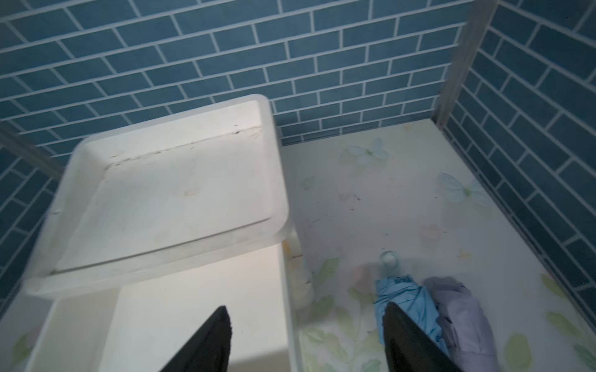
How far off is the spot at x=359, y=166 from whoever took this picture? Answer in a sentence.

The depth at the spot at x=359, y=166 is 57.6cm.

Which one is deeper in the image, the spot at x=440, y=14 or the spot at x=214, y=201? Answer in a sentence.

For the spot at x=214, y=201 versus the spot at x=440, y=14, the deeper object is the spot at x=440, y=14.

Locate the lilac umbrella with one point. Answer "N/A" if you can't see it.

x=464, y=318

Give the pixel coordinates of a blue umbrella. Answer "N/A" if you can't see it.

x=409, y=299

